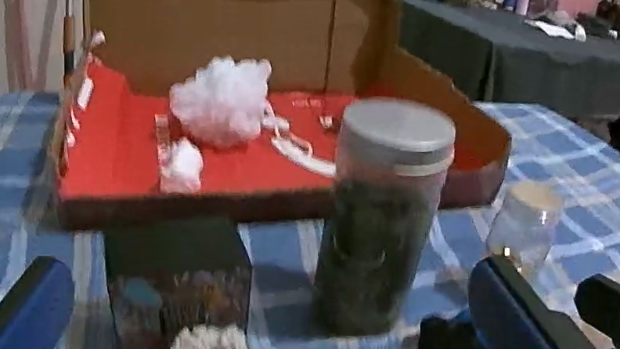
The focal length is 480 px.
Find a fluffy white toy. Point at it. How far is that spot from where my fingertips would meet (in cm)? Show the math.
Where the fingertips would meet: at (268, 247), depth ≈ 13.1 cm
Fluffy white toy: at (222, 103), depth ≈ 42.1 cm
Forward = object depth - fingertip depth = 42.1 - 13.1 = 29.0 cm
Right of the fingertips ≈ -4.1 cm
Down from the fingertips ≈ -5.1 cm
Total distance = √(forward² + right² + down²) = √(29.0² + (-4.1)² + (-5.1)²) = 29.7 cm
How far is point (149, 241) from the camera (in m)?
0.222
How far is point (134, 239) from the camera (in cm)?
22.2
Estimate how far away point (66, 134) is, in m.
0.351
